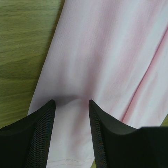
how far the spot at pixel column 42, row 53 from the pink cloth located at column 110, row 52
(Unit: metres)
0.073 m
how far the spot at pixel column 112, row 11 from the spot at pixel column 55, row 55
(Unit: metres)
0.070 m
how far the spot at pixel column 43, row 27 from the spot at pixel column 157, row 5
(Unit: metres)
0.127 m
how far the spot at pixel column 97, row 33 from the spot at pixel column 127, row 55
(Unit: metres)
0.049 m
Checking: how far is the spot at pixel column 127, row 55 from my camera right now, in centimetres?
16.4 cm
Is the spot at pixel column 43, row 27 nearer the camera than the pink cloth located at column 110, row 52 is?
yes
